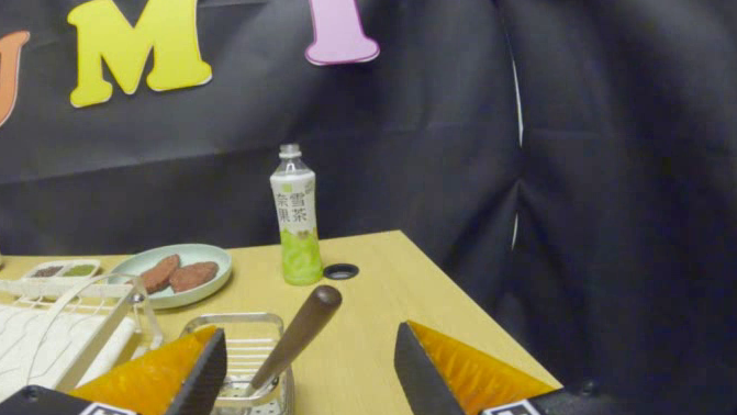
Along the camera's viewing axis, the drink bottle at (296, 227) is 450 mm out.
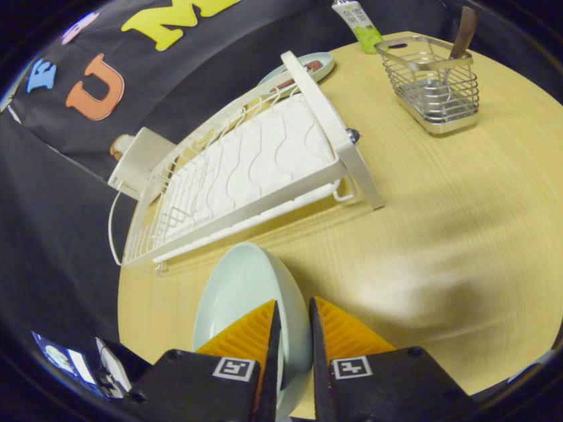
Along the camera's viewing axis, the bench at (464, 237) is 123 mm out.
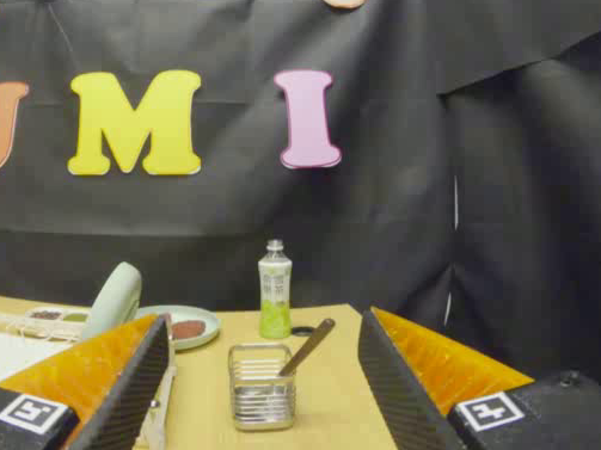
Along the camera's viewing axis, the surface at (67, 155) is 855 mm out.
